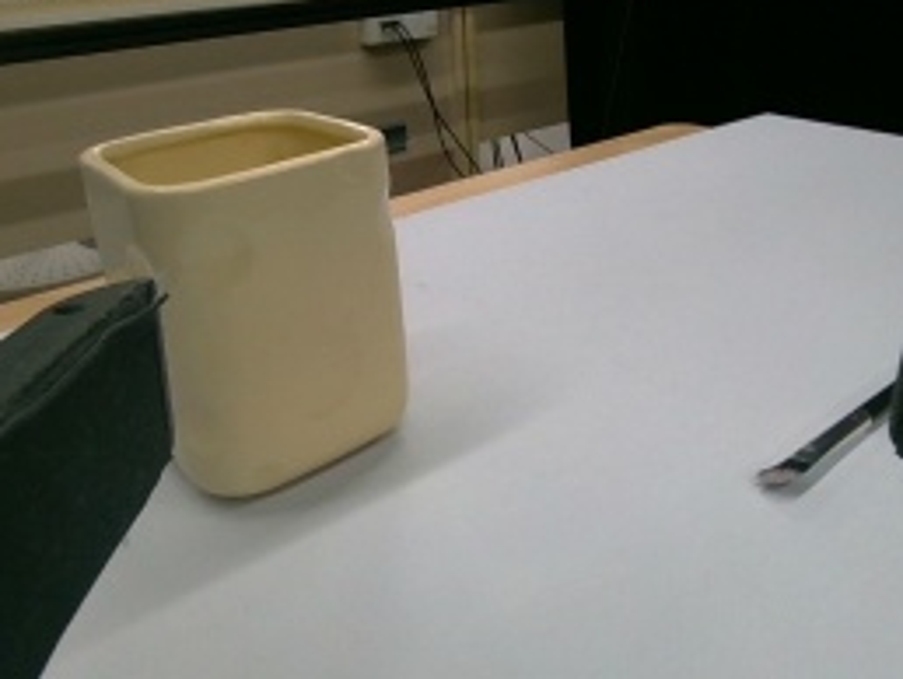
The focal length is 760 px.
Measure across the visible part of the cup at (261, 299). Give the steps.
Real size: about 13.0 cm
Edge pixels: (224, 120), (298, 473)
Size in pixels = sqrt((298 - 224)^2 + (473 - 120)^2) = 361 px
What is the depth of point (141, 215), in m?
0.21
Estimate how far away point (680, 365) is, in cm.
31.1
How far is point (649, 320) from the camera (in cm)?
35.2
